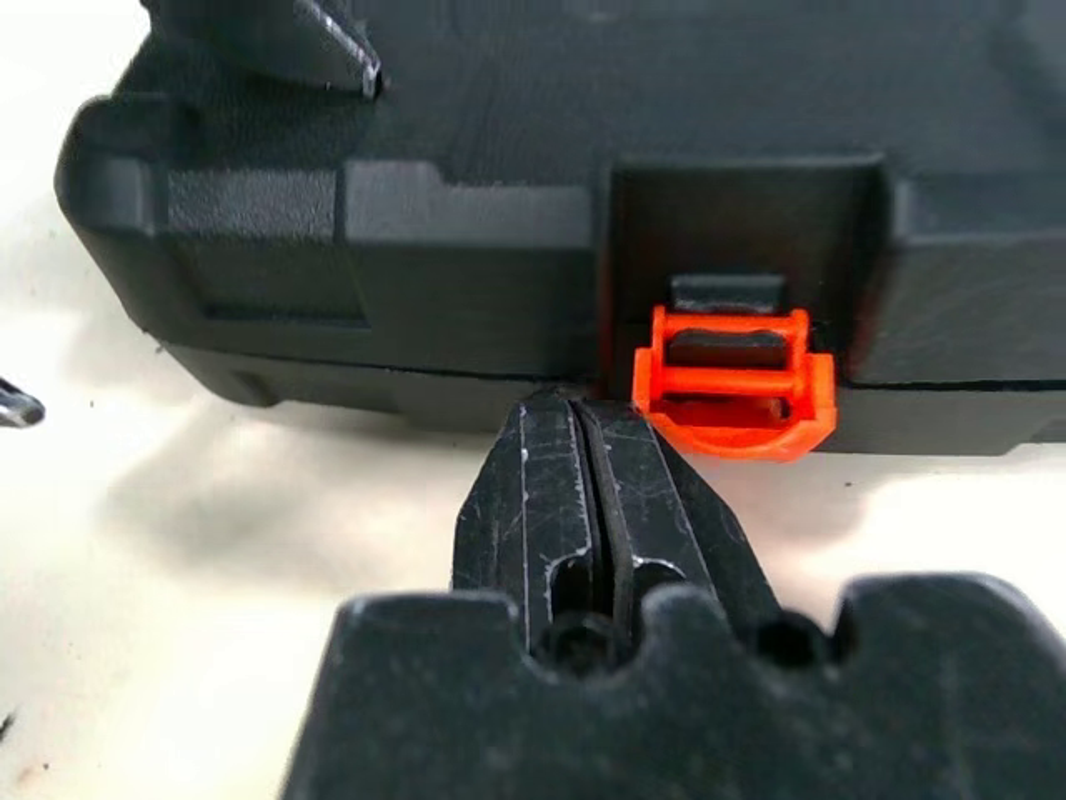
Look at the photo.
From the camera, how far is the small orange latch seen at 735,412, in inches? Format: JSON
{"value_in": 3.9}
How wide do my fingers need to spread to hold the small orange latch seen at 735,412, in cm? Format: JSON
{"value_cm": 2.8}
